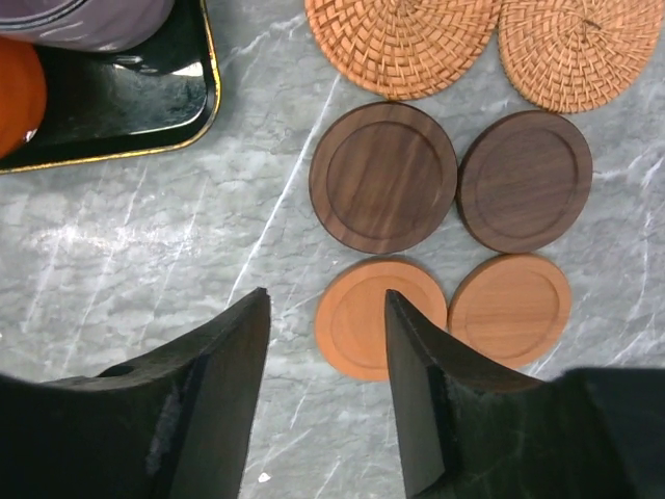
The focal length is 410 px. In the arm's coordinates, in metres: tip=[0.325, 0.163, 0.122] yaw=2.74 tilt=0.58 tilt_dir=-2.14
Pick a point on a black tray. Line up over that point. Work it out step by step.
Black tray: at (147, 99)
Going straight down, the gripper lands at: (314, 225)
Gap right in the picture ≈ -0.087 m
Gap up in the picture ≈ 0.073 m
Picture right, in the arm's axes = (cos(yaw), sin(yaw)) = (cos(2.74), sin(2.74)) = (-0.920, 0.391)
Picture up, in the arm's axes = (-sin(yaw), cos(yaw)) = (-0.391, -0.920)
Move = gap right * picture right + gap up * picture up = -0.087 * (-0.920, 0.391) + 0.073 * (-0.391, -0.920) = (0.051, -0.101) m
Target = tip + move = (0.325, 0.163) + (0.051, -0.101) = (0.376, 0.062) m
Distance to move = sqrt(0.051^2 + (-0.101)^2) = 0.113 m
Lined up before the move (within 0.02 m)? 0.113 >= 0.02, so no
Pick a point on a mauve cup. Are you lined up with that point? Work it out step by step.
Mauve cup: at (77, 25)
Going straight down, the gripper lands at: (314, 225)
Gap right in the picture ≈ -0.081 m
Gap up in the picture ≈ 0.093 m
Picture right, in the arm's axes = (cos(yaw), sin(yaw)) = (cos(2.74), sin(2.74)) = (-0.920, 0.391)
Picture up, in the arm's axes = (-sin(yaw), cos(yaw)) = (-0.391, -0.920)
Move = gap right * picture right + gap up * picture up = -0.081 * (-0.920, 0.391) + 0.093 * (-0.391, -0.920) = (0.038, -0.117) m
Target = tip + move = (0.325, 0.163) + (0.038, -0.117) = (0.363, 0.046) m
Distance to move = sqrt(0.038^2 + (-0.117)^2) = 0.123 m
Lined up (within 0.02 m)? 0.123 >= 0.02, so no
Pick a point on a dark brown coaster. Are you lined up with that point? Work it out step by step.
Dark brown coaster: at (384, 163)
Going straight down, the gripper lands at: (314, 225)
Gap right in the picture ≈ 0.041 m
Gap up in the picture ≈ 0.038 m
Picture right, in the arm's axes = (cos(yaw), sin(yaw)) = (cos(2.74), sin(2.74)) = (-0.920, 0.391)
Picture up, in the arm's axes = (-sin(yaw), cos(yaw)) = (-0.391, -0.920)
Move = gap right * picture right + gap up * picture up = 0.041 * (-0.920, 0.391) + 0.038 * (-0.391, -0.920) = (-0.053, -0.019) m
Target = tip + move = (0.325, 0.163) + (-0.053, -0.019) = (0.272, 0.144) m
Distance to move = sqrt((-0.053)^2 + (-0.019)^2) = 0.056 m
Lined up (within 0.02 m)? 0.056 >= 0.02, so no
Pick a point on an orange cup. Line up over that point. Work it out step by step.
Orange cup: at (22, 73)
Going straight down, the gripper lands at: (314, 225)
Gap right in the picture ≈ -0.127 m
Gap up in the picture ≈ 0.082 m
Picture right, in the arm's axes = (cos(yaw), sin(yaw)) = (cos(2.74), sin(2.74)) = (-0.920, 0.391)
Picture up, in the arm's axes = (-sin(yaw), cos(yaw)) = (-0.391, -0.920)
Move = gap right * picture right + gap up * picture up = -0.127 * (-0.920, 0.391) + 0.082 * (-0.391, -0.920) = (0.085, -0.125) m
Target = tip + move = (0.325, 0.163) + (0.085, -0.125) = (0.410, 0.038) m
Distance to move = sqrt(0.085^2 + (-0.125)^2) = 0.151 m
Lined up before the move (within 0.02 m)? 0.151 >= 0.02, so no
